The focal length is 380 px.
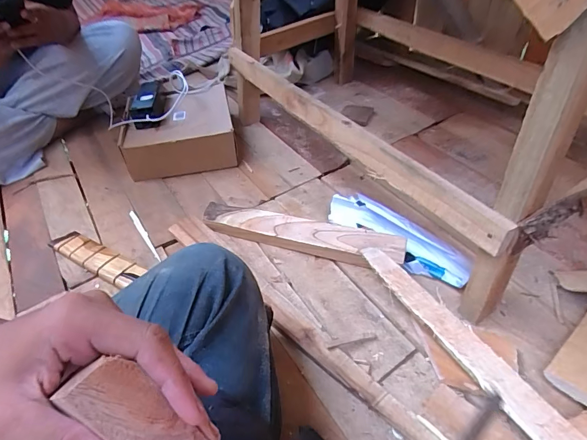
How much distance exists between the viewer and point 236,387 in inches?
14.27

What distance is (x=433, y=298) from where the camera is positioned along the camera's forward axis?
22.92 inches

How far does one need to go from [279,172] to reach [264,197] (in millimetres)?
95

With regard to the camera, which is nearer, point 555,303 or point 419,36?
point 555,303

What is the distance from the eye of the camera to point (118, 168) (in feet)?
3.223

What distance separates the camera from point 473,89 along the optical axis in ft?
3.465

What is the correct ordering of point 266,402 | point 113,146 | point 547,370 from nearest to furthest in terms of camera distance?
point 266,402, point 547,370, point 113,146

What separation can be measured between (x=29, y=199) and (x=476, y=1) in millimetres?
1208

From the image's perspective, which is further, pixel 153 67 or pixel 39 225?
pixel 153 67

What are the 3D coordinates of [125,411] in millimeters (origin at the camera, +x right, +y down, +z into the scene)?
(-72, 82, 157)

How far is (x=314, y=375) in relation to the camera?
0.563m

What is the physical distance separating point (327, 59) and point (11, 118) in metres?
0.864

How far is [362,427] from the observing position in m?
0.509

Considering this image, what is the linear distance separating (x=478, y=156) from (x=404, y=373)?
0.551 m

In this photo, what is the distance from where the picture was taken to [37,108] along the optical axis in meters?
0.962

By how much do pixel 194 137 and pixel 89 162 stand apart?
0.382 metres

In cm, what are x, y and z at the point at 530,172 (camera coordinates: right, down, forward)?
(25.8, -5.3, 45.1)

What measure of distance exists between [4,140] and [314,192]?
2.429ft

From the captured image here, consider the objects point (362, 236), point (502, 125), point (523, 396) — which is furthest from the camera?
point (502, 125)

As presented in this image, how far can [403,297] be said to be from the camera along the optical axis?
1.906 ft

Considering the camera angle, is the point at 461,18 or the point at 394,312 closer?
the point at 394,312

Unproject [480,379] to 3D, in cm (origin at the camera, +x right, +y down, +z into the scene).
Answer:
(22.7, 19.5, 49.5)

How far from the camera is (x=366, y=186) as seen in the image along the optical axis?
2.839ft
